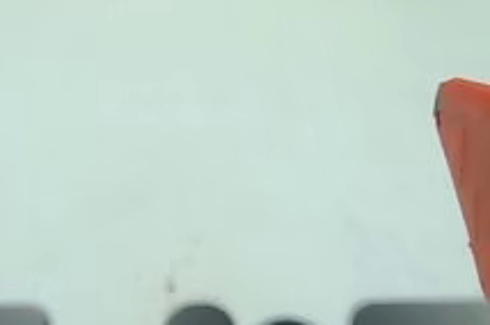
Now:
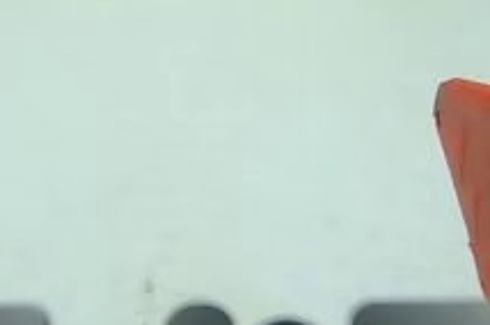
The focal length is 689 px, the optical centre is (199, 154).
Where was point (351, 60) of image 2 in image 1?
[358, 63]
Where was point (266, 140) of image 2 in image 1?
[271, 142]
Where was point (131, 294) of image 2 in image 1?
[133, 294]
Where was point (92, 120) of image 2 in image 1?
[97, 121]
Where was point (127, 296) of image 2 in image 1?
[128, 296]
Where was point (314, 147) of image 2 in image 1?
[319, 149]
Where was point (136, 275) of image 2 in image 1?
[137, 276]
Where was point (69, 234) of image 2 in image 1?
[72, 234]
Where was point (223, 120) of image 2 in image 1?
[228, 122]
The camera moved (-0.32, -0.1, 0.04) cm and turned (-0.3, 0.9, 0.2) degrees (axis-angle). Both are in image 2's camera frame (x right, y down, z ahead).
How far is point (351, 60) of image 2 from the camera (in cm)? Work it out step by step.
Match in image 1: (358, 63)
Lens distortion: small
Corrected for the turn = (358, 63) rotated by (0.3, -0.9, -0.2) degrees = (346, 59)
Parallax in x = 346 - 351 = -5 px, too small to triangulate
Depth: about 43.3 cm
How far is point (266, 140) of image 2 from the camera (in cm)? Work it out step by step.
Match in image 1: (271, 142)
Lens distortion: small
Corrected for the turn = (271, 142) rotated by (0.3, -0.9, -0.2) degrees = (260, 138)
Parallax in x = 260 - 266 = -6 px, too small to triangulate
Depth: about 33.1 cm
